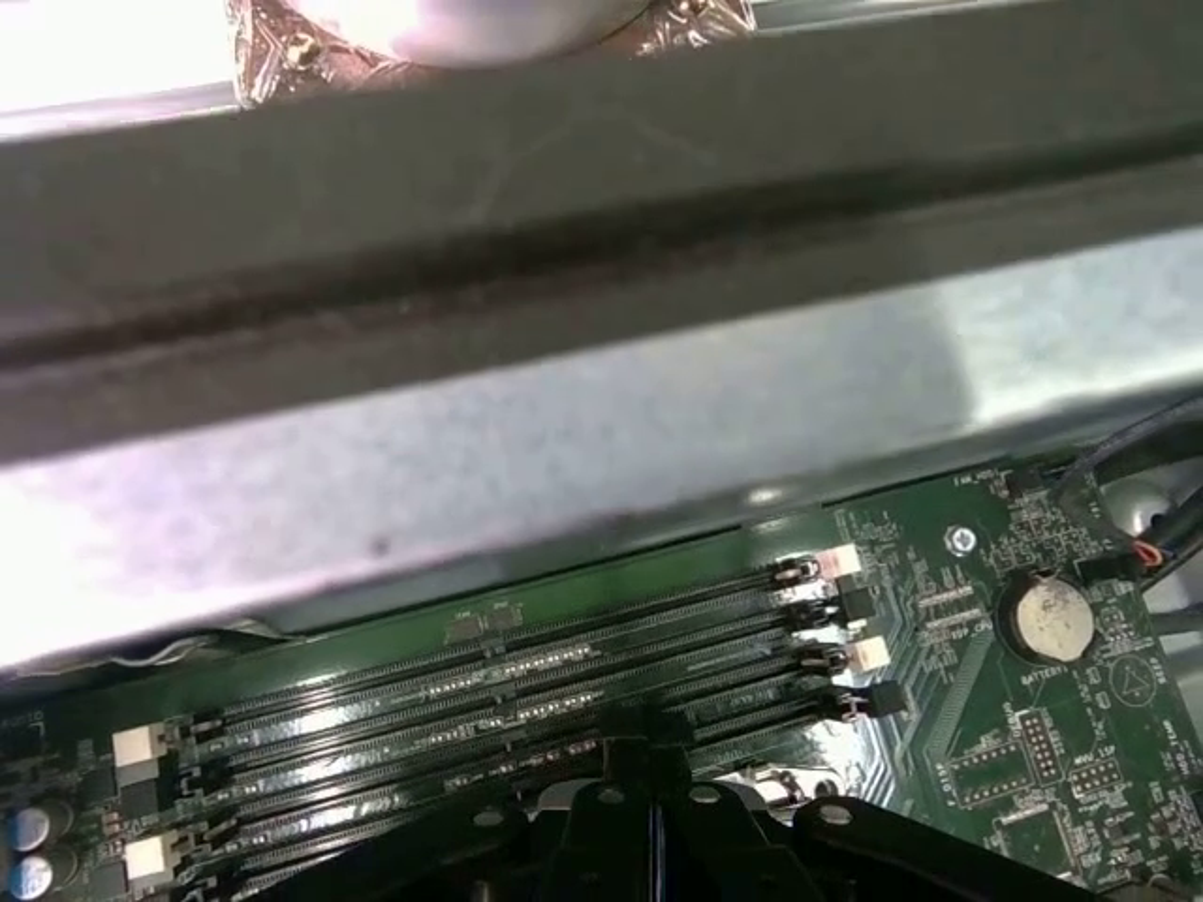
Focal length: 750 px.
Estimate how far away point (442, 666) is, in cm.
16.8
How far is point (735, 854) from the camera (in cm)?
9.2
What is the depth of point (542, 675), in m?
0.169
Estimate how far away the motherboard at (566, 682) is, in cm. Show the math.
Actual span: about 25.3 cm
Edges: (107, 688), (1165, 675)
Span in the image = sqrt((1165 - 107)^2 + (688 - 675)^2) = 1058 px
Distance = focal length * actual span / span in the image = 750 * 25.3 / 1058 = 17.9 cm
